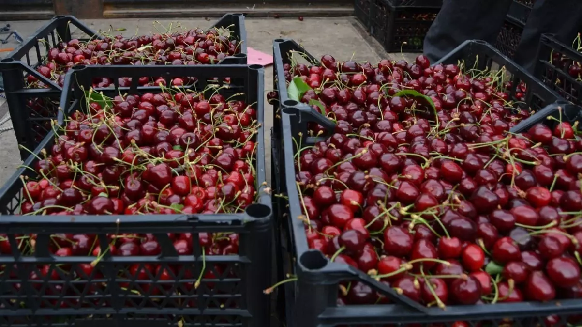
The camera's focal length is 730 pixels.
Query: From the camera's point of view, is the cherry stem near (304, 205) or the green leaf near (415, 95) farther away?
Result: green leaf
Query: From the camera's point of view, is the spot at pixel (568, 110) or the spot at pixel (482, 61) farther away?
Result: spot at pixel (482, 61)
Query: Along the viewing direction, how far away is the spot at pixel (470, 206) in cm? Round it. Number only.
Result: 70
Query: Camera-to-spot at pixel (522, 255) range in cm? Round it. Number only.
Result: 66
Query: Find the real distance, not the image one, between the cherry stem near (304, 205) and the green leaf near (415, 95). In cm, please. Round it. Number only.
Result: 28
